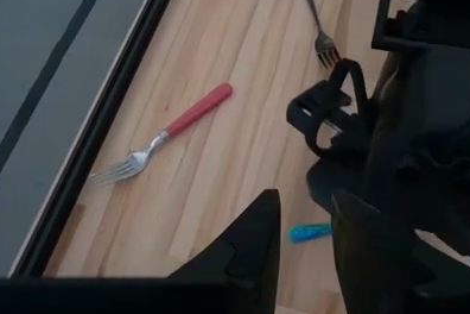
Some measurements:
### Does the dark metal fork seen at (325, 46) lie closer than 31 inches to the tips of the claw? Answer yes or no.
yes

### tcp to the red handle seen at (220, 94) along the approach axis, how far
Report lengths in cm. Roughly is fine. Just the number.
37

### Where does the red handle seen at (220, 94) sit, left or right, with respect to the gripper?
left

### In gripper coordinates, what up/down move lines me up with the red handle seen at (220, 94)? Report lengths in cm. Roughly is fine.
down 5

